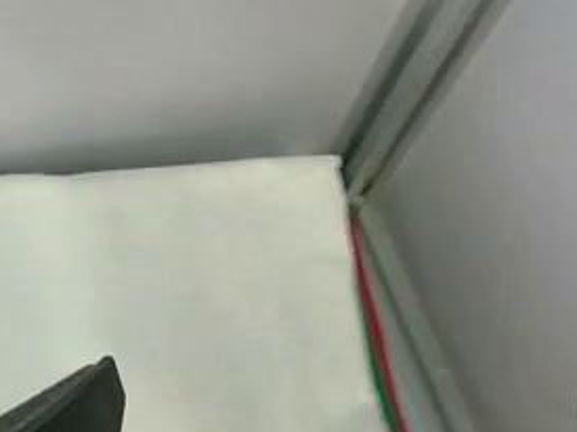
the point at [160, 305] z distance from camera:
37 centimeters.
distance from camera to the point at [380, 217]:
52 centimeters.
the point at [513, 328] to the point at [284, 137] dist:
17 centimeters.
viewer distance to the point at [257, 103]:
43 centimeters.
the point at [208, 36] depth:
36 centimeters.
